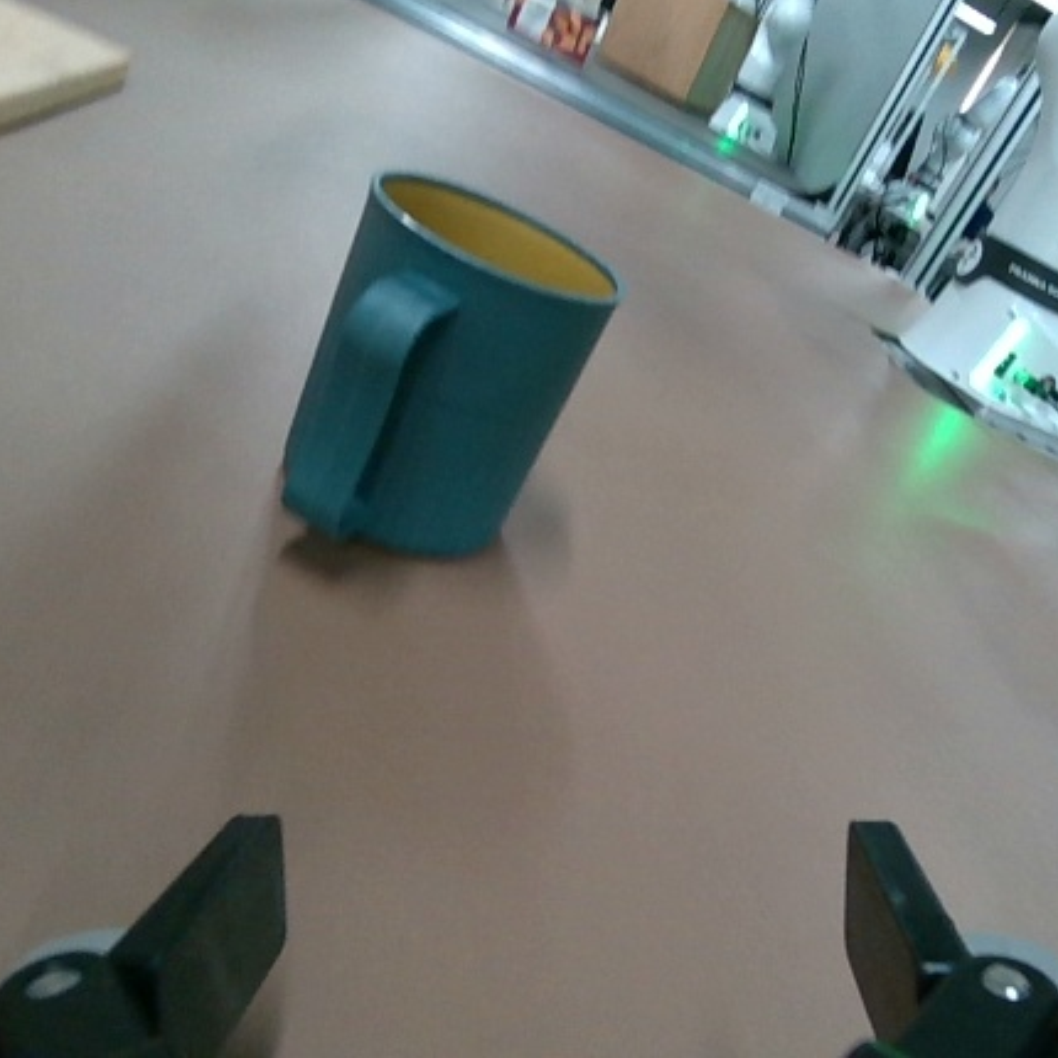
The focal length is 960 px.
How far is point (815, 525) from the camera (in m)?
0.48
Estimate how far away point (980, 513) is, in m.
0.64
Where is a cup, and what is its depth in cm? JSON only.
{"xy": [463, 321], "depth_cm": 24.9}
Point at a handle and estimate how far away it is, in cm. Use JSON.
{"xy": [404, 306], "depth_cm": 23.7}
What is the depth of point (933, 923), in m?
0.12
